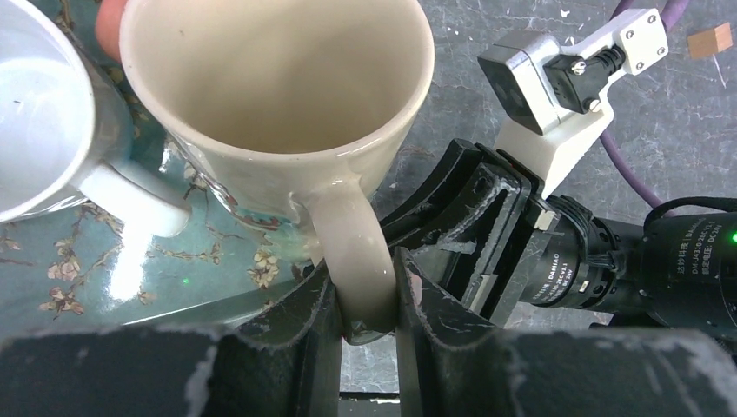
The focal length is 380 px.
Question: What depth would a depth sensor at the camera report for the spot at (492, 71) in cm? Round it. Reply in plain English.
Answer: The camera is separated from the spot at (492, 71) by 18 centimetres.

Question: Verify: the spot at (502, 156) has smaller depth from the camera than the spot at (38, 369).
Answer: no

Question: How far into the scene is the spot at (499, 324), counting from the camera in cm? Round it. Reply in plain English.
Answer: Along the camera's viewing axis, the spot at (499, 324) is 19 centimetres out.

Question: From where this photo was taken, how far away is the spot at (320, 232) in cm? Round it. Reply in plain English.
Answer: The distance between the camera and the spot at (320, 232) comes out to 12 centimetres.

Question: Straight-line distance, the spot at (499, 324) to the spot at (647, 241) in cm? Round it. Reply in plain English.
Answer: The direct distance between the spot at (499, 324) and the spot at (647, 241) works out to 8 centimetres.

